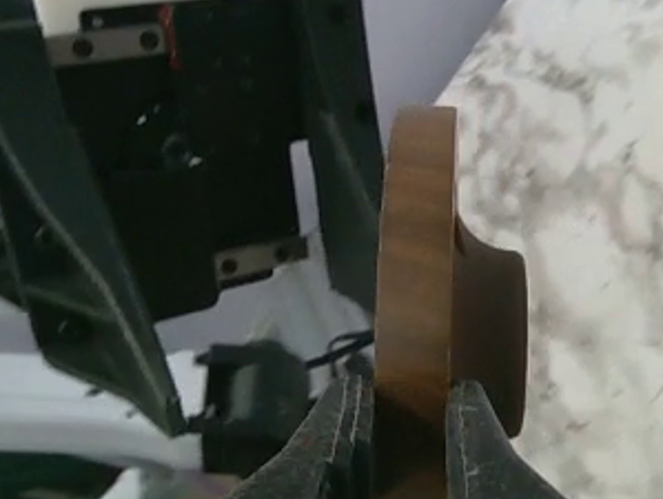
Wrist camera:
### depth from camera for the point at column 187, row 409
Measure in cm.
55.4 cm

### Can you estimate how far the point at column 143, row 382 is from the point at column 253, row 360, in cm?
34.6 cm

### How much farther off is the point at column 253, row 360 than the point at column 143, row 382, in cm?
34.4 cm

